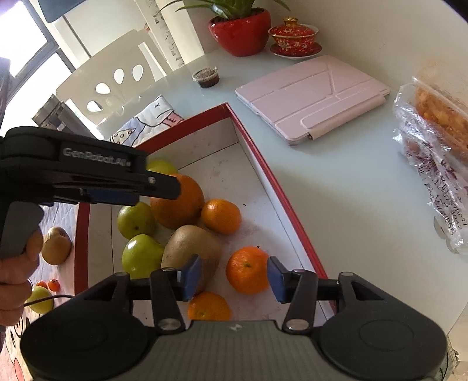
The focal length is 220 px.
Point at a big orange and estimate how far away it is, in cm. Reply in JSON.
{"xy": [246, 268], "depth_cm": 17.3}
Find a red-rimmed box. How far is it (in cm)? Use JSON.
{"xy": [210, 147], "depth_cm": 27.6}
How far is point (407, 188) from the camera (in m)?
0.212
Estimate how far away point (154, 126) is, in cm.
33.7
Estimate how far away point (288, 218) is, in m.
0.173
